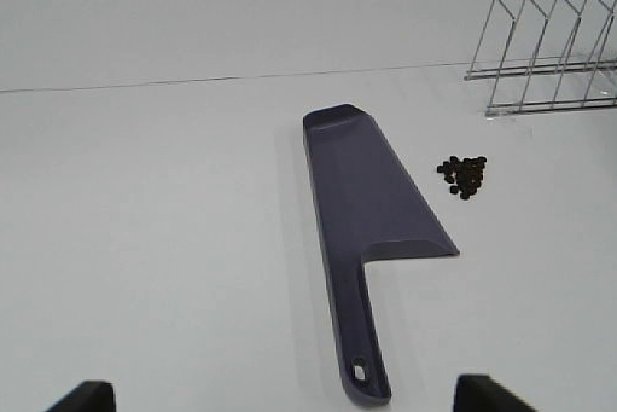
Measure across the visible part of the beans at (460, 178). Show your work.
True size ≈ 3.6 cm
Edges: (443, 178), (482, 178)
Size in pixels = 482 − 443 = 39 px
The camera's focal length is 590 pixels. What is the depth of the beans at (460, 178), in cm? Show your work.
Distance = focal length × true size / size in pixels = 590 × 3.6 / 39 = 54.5 cm
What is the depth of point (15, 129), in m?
0.613
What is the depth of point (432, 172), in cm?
57.2
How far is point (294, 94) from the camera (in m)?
0.658
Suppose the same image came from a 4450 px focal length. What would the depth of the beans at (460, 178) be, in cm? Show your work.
Distance = focal length × true size / size in pixels = 4450 × 3.6 / 39 = 410.8 cm
